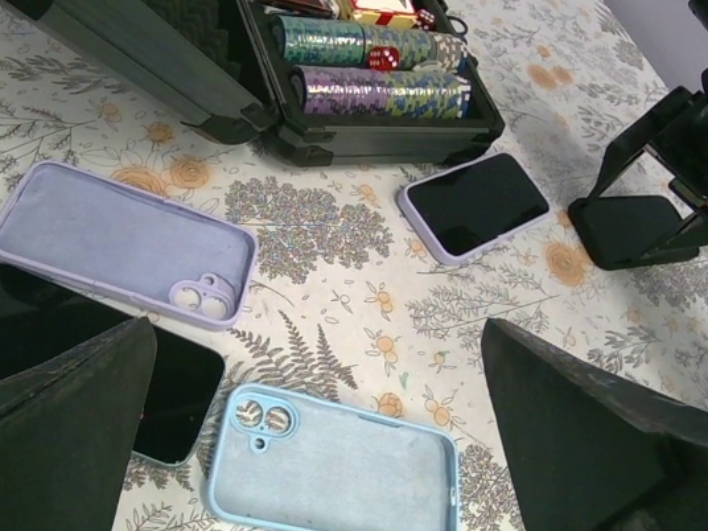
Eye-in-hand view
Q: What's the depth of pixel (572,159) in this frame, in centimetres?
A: ~60.7 centimetres
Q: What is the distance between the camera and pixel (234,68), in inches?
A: ~15.3 inches
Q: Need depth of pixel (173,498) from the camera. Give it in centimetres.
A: ~29.3 centimetres
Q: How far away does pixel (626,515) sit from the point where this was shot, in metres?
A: ~0.080 metres
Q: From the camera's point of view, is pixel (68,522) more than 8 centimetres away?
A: Yes
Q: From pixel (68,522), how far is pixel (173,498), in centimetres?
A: ~21.3 centimetres
